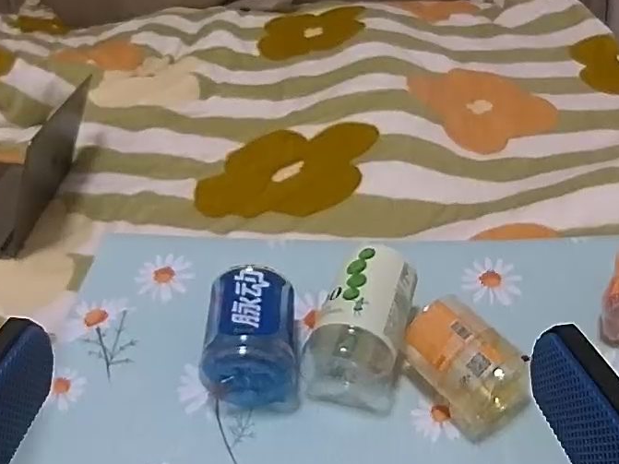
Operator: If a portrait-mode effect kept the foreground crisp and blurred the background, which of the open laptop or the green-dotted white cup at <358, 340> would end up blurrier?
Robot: the open laptop
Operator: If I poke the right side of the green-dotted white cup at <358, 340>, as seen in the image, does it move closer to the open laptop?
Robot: yes
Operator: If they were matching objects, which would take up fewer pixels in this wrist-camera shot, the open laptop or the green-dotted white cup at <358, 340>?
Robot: the open laptop
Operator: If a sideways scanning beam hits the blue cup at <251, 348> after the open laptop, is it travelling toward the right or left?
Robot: right
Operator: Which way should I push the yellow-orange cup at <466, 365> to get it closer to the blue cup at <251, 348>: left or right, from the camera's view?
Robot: left
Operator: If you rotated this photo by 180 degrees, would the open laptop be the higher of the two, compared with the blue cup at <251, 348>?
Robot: no
